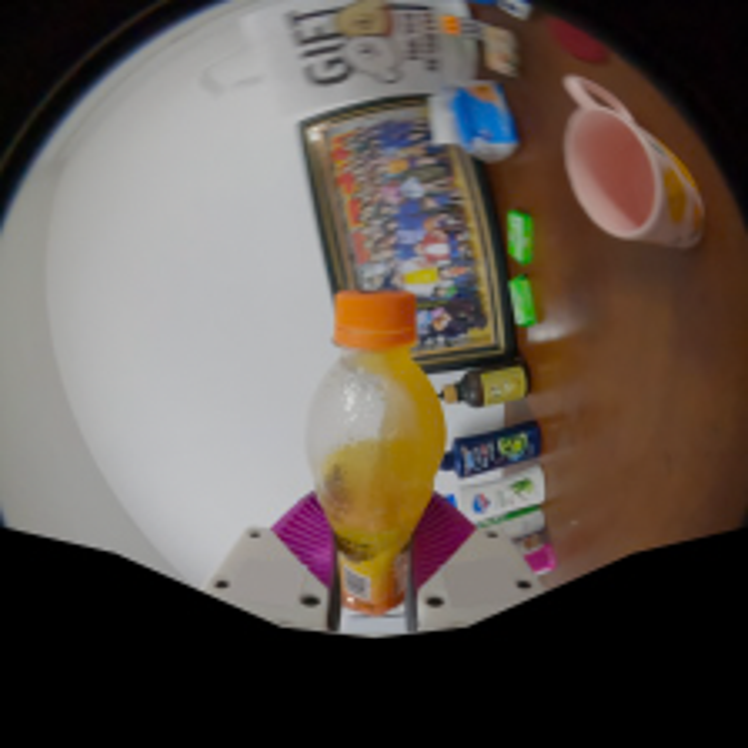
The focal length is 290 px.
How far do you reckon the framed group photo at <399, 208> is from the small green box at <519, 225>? around 0.240 meters
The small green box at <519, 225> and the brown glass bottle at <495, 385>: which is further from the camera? the brown glass bottle
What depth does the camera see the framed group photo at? around 0.502 meters
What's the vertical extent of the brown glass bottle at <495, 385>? around 0.149 meters
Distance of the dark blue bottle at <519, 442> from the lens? around 0.480 meters
